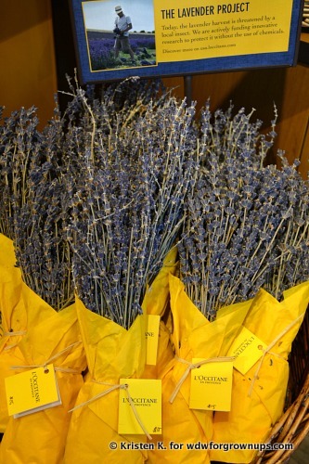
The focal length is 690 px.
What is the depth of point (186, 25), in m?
0.786
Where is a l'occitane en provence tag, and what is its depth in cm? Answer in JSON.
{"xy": [141, 406], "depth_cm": 72.2}
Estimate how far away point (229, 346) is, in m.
0.764
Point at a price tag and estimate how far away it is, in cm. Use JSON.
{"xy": [32, 391], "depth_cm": 73.6}
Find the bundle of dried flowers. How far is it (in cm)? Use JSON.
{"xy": [125, 195], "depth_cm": 72.4}
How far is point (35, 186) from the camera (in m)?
0.765
